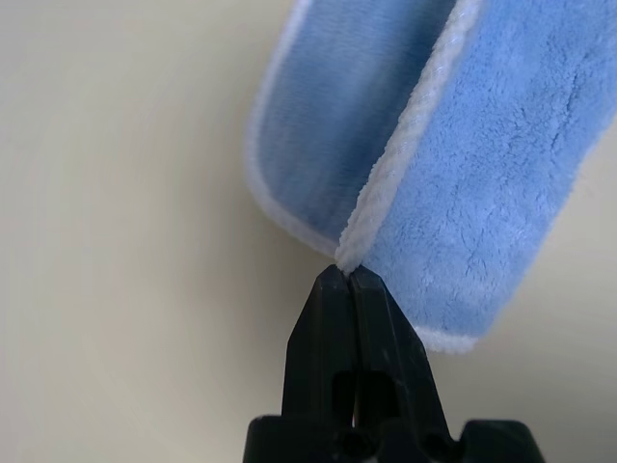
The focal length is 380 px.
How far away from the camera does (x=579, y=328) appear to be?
18.2cm

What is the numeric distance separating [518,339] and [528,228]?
0.206ft

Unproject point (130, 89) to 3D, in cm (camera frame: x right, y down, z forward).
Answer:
(-9.8, -8.0, 20.8)

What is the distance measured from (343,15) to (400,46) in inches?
1.17

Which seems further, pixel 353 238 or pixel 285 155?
pixel 285 155

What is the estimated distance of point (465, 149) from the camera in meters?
0.149

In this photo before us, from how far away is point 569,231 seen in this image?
6.91 inches

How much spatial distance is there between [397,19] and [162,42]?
0.121 m

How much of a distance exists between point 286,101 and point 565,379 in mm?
194

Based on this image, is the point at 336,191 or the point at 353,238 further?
the point at 336,191

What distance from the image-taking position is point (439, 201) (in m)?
0.151

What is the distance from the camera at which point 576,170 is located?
6.28 inches

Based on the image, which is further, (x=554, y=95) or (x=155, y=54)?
(x=155, y=54)

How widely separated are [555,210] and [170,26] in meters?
0.209

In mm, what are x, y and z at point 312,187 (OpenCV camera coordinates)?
(2, -23, 189)

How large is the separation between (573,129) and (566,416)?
5.55 inches

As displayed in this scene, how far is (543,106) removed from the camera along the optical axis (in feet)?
0.481

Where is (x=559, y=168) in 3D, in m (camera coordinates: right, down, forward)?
(0.102, -0.027, 0.154)

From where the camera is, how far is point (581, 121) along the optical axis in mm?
148

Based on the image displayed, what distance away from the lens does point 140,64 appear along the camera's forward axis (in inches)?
8.05

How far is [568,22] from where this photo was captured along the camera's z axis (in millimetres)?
141
